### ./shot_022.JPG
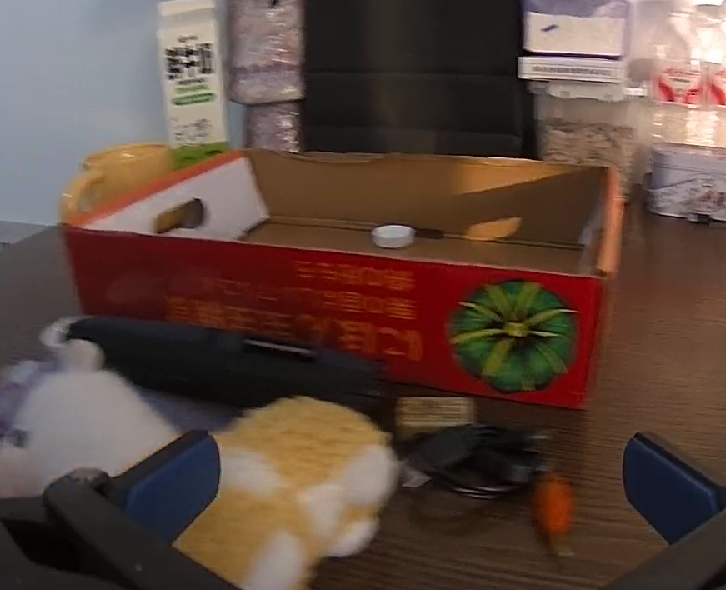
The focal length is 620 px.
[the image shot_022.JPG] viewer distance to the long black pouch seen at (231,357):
24.3 centimetres
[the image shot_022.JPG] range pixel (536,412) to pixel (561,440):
2.2 centimetres
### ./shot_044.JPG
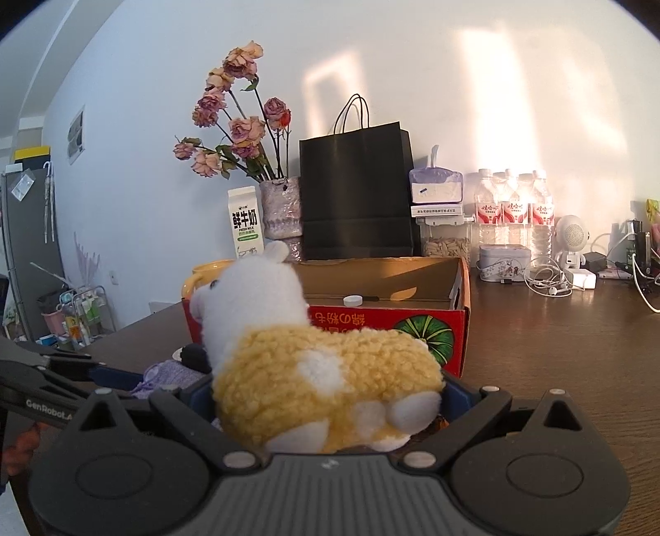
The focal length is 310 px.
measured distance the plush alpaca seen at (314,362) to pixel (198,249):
108.4 centimetres
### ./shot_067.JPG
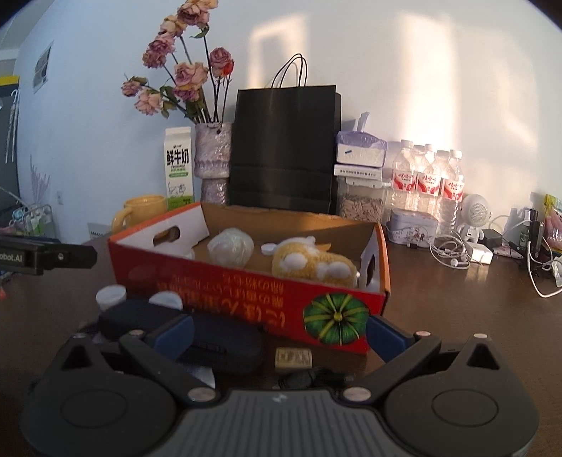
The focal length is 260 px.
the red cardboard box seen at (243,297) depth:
23.9 centimetres
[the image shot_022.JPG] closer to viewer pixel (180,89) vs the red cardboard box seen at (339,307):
the red cardboard box seen at (339,307)
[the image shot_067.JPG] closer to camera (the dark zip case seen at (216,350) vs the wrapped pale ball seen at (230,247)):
the dark zip case
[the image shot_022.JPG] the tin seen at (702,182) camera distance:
53.1 centimetres
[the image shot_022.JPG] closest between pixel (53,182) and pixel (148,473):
pixel (148,473)
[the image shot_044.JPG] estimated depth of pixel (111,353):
38.7 centimetres
